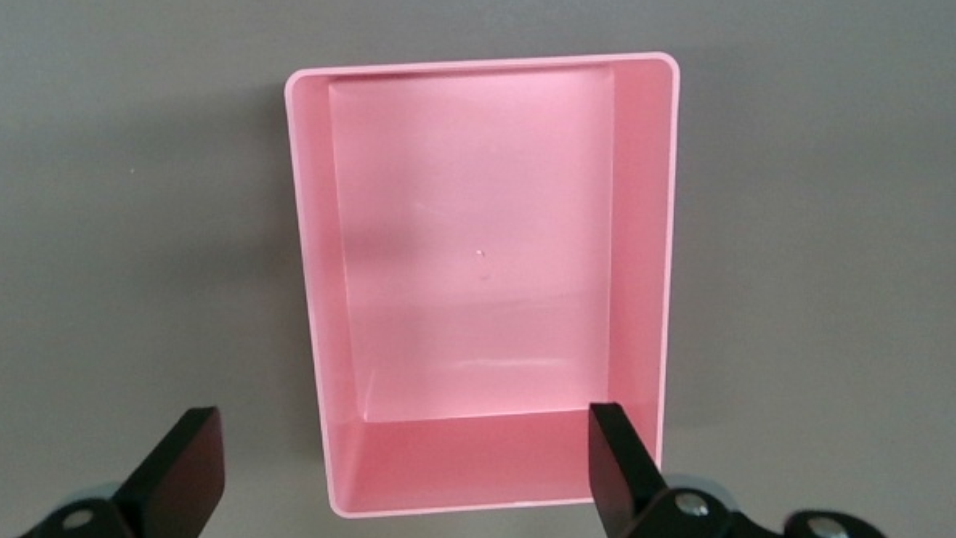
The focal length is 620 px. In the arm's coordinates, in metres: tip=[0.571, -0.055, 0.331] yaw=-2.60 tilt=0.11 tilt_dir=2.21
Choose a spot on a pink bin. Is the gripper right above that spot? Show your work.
Pink bin: pixel (483, 201)
Spot straight below the gripper: (423, 169)
Offset right in the image ~ 0.048 m
Offset up in the image ~ -0.027 m
Image right, in the arm's axes = (cos(yaw), sin(yaw)) = (cos(-2.60), sin(-2.60)) = (-0.857, -0.516)
Image up, in the arm's axes = (-sin(yaw), cos(yaw)) = (0.516, -0.857)
Move = offset right * image right + offset up * image up = 0.048 * (-0.857, -0.516) + (-0.027) * (0.516, -0.857) = (-0.055, -0.002) m
Target = tip + move = (0.571, -0.055) + (-0.055, -0.002) = (0.516, -0.057) m
Length of the move = sqrt((-0.055)**2 + (-0.002)**2) = 0.055 m
Lined up (within 0.02 m)? 0.055 >= 0.02, so no
